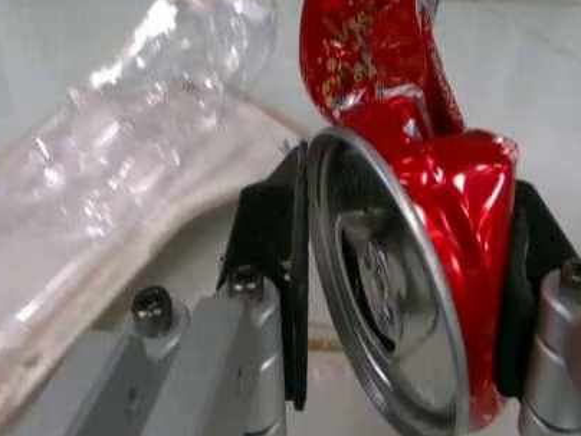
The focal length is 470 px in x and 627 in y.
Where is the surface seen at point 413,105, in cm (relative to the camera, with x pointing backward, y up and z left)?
(-11.8, 2.2, -3.2)

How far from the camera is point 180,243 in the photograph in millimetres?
188

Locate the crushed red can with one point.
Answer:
(412, 151)

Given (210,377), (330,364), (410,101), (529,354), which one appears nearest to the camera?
(210,377)

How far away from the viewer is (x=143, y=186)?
0.18 metres

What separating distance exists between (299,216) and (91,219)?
0.09m

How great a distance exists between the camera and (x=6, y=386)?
141 millimetres

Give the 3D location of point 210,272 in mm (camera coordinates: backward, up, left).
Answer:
(-178, -15, 29)

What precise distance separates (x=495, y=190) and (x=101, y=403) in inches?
3.15

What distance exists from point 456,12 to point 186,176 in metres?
0.24

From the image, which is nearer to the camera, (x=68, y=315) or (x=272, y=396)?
(x=272, y=396)

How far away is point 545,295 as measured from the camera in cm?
8.5

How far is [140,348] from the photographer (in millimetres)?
85

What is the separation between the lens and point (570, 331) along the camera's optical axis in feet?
0.27

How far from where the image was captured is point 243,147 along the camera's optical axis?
0.21m

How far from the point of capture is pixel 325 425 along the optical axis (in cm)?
13.6

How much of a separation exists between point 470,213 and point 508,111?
0.526ft
